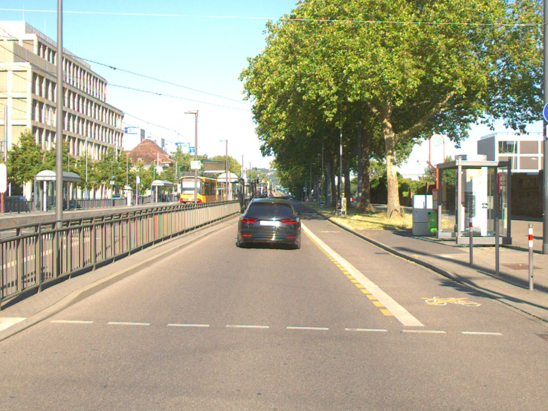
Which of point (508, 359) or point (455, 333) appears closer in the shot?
point (508, 359)

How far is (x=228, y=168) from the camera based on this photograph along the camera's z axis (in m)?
46.0

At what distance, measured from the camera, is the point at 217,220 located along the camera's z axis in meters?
35.4

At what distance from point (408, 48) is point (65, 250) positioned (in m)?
27.3

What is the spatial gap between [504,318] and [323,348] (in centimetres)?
319

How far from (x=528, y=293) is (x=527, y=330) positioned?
3.46 metres

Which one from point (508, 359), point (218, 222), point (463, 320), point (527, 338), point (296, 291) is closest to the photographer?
point (508, 359)

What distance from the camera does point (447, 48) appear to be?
3545 cm

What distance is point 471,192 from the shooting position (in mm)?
24236

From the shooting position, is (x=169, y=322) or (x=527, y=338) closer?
(x=527, y=338)

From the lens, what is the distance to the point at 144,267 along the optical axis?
553 inches

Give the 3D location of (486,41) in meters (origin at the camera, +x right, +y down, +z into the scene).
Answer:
(10.95, -8.06, 35.49)

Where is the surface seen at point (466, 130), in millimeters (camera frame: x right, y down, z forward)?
(14620, -5447, 52720)

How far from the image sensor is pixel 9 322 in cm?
795

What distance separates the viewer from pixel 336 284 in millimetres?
12377

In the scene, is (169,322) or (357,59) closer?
(169,322)

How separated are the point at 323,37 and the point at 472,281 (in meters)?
22.0

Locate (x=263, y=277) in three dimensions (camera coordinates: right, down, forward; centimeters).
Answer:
(-20, 127, 1298)

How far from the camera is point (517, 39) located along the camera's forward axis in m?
40.9

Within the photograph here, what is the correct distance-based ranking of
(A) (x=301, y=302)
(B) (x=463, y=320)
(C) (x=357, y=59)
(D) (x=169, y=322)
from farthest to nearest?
(C) (x=357, y=59) → (A) (x=301, y=302) → (B) (x=463, y=320) → (D) (x=169, y=322)

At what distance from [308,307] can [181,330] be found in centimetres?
225

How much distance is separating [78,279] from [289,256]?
7312 millimetres

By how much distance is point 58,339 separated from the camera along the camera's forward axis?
284 inches
